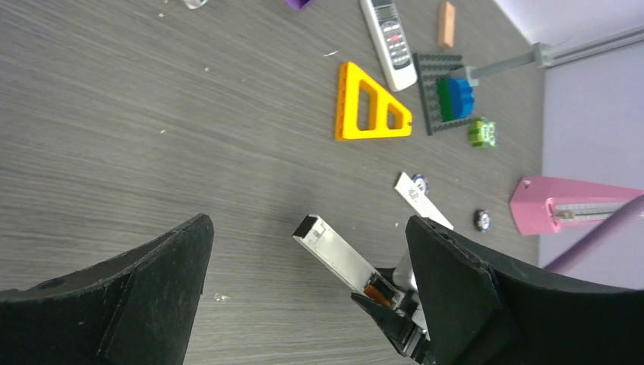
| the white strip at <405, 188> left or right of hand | Right. |
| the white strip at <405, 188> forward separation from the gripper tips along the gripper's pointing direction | 212 mm. |
